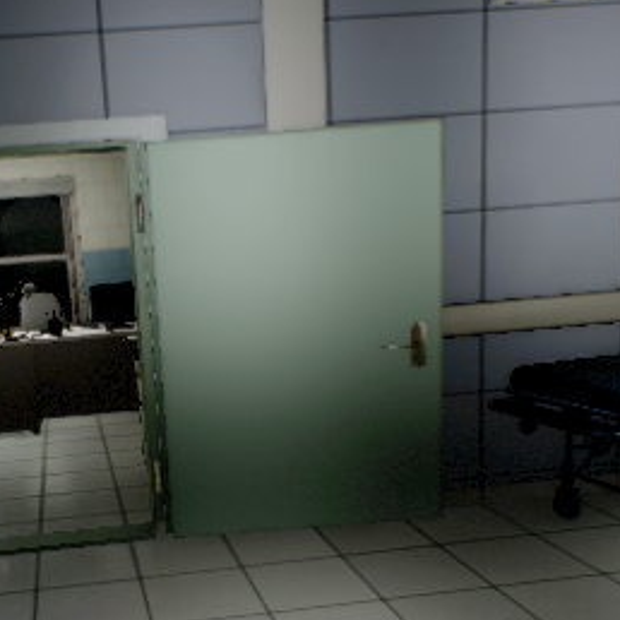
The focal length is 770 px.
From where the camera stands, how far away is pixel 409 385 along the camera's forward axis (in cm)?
418

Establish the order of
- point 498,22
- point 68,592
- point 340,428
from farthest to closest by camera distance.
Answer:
point 498,22, point 340,428, point 68,592

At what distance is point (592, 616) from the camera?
3248 mm

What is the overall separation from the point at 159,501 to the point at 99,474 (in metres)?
1.42

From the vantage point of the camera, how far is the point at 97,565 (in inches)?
143

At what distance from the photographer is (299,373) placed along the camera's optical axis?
404 cm

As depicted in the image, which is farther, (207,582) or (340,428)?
(340,428)

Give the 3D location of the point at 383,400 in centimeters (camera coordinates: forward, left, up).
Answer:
(415, -34, -49)

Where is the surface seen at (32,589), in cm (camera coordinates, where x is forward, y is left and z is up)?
(334, 131, -133)

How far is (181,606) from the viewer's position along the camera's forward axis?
3.21 m

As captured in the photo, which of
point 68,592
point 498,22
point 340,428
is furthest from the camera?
point 498,22

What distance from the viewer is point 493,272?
14.8 ft

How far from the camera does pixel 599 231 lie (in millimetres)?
4696

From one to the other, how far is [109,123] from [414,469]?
2.37 m

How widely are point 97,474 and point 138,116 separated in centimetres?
261

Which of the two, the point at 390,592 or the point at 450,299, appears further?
the point at 450,299

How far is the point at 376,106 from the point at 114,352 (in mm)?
3459

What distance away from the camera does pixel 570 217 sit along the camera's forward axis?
4.64m

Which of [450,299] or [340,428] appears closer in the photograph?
[340,428]

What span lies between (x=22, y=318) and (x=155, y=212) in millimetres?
4479

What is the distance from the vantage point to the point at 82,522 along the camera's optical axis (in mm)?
4252

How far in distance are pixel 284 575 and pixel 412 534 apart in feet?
2.73

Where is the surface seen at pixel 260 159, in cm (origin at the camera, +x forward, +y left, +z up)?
(391, 28, 71)
